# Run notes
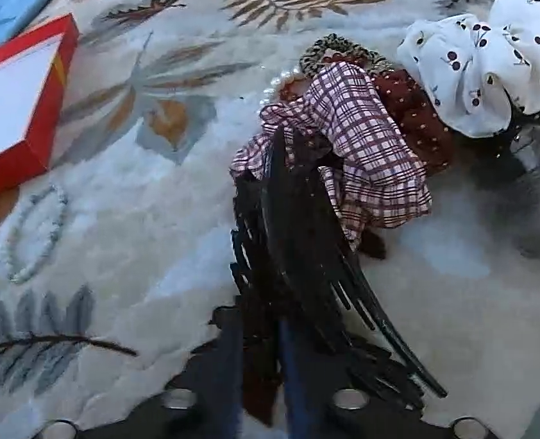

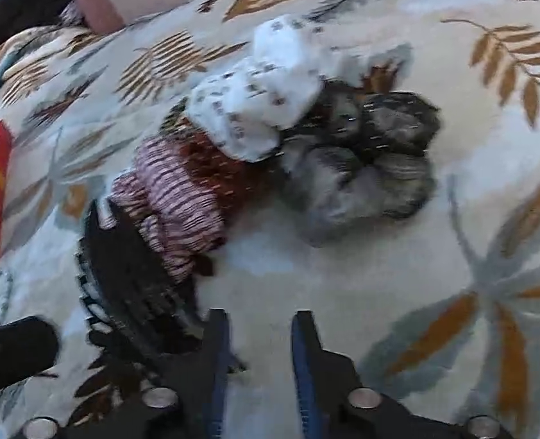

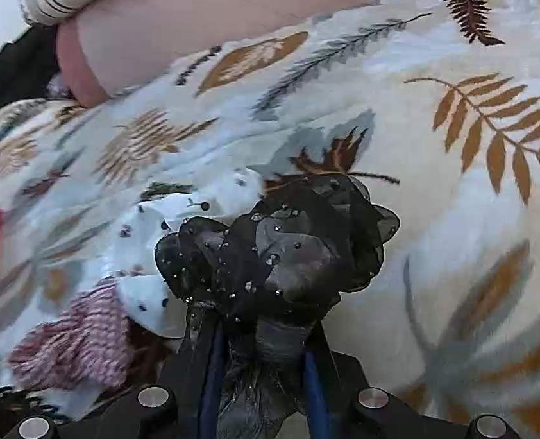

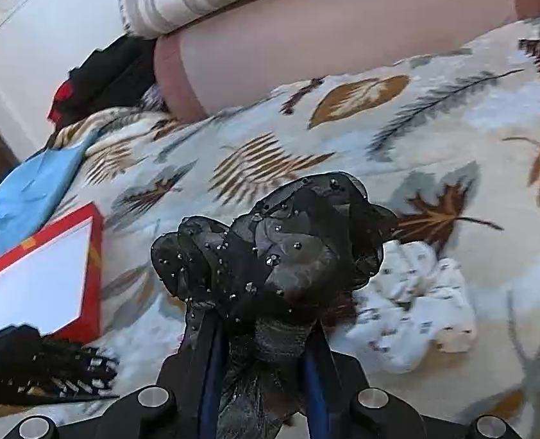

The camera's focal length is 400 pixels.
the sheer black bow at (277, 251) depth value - 9.9 centimeters
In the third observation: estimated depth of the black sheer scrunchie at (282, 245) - 9.6 centimeters
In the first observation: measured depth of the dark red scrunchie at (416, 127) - 16.2 centimeters
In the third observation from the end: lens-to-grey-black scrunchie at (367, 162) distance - 17.7 centimeters
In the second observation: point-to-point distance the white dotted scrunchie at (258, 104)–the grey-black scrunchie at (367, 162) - 5.6 centimeters
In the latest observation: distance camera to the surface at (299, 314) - 9.3 centimeters
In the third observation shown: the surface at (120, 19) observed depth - 59.2 centimeters
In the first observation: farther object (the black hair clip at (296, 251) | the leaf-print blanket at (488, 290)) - the leaf-print blanket
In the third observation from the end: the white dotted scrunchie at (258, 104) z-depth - 17.0 centimeters
